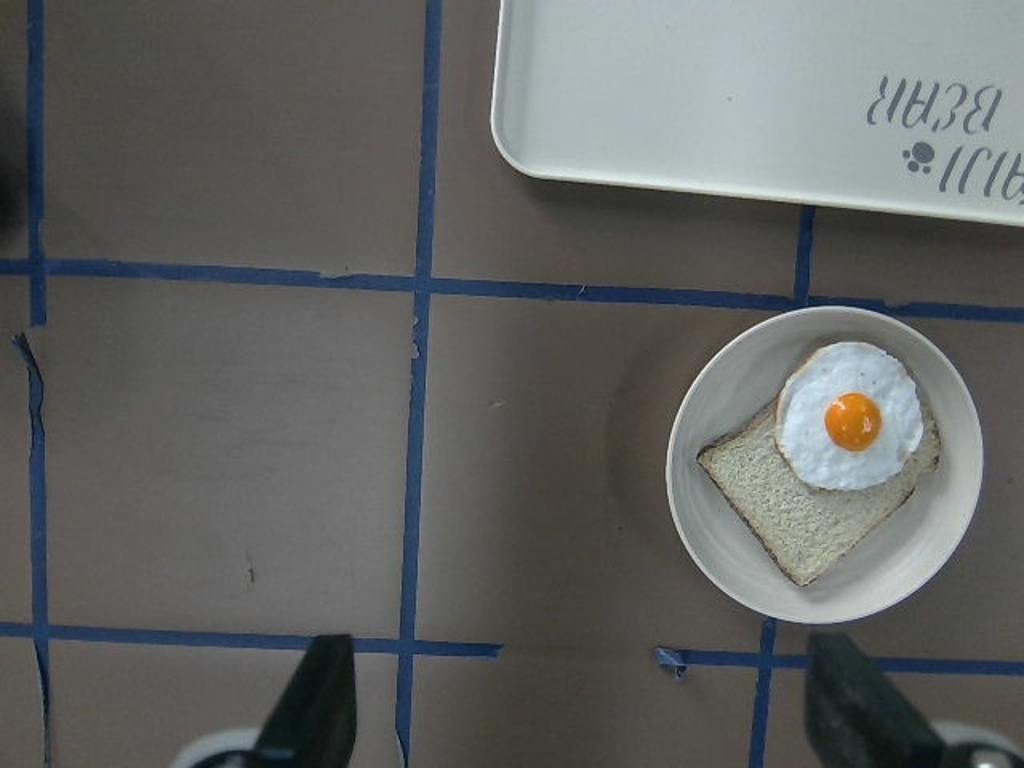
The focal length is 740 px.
Quick check: width of the plate at (x=912, y=544)?
=> 19.9 cm
From the camera, how far is the plate at (x=912, y=544)?
=> 47.8 cm
